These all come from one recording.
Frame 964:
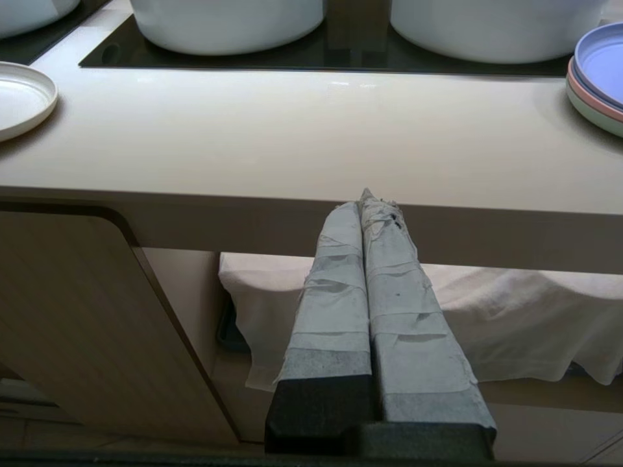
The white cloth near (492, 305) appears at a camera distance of sixty-six centimetres.
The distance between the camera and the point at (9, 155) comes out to forty-eight centimetres.
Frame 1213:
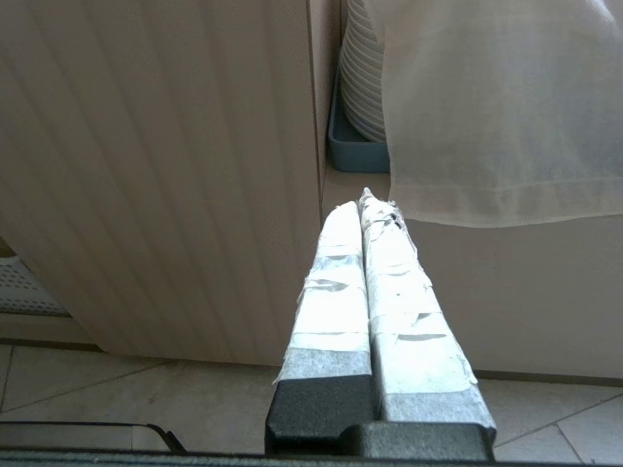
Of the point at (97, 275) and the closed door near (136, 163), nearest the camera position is the closed door near (136, 163).
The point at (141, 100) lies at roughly thirty-six centimetres from the camera.
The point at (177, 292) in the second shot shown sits fifty-eight centimetres from the camera.
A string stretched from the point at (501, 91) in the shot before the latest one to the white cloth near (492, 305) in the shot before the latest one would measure thirty-three centimetres.
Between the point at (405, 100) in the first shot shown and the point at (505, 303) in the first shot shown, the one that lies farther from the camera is the point at (505, 303) in the first shot shown.
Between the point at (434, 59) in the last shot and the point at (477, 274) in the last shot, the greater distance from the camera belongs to the point at (477, 274) in the last shot.
